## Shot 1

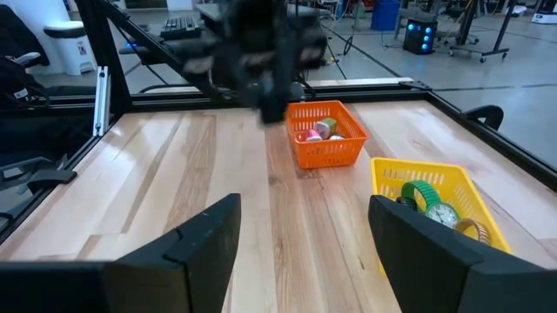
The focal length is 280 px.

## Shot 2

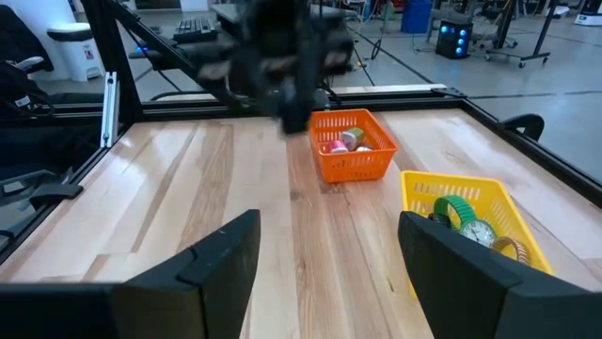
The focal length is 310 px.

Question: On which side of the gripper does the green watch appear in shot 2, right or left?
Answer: right

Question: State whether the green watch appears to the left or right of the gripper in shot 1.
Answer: right

